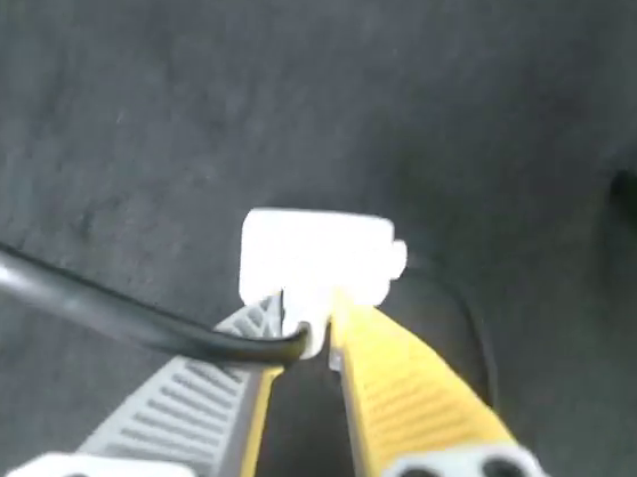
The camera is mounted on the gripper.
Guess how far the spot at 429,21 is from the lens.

179 mm

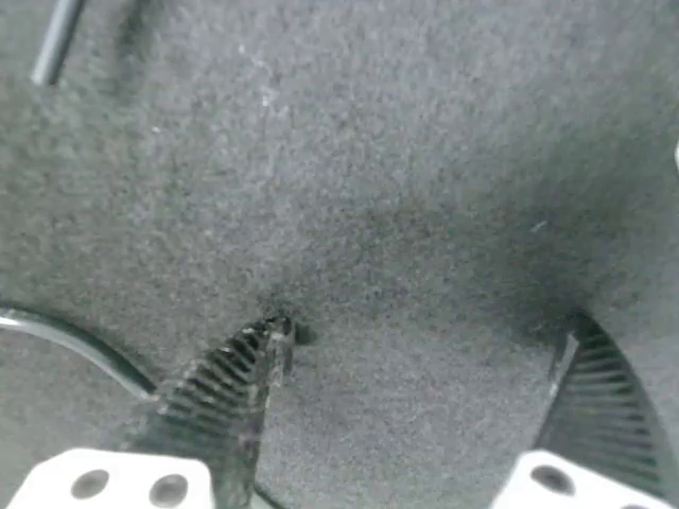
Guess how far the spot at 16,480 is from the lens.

157 mm

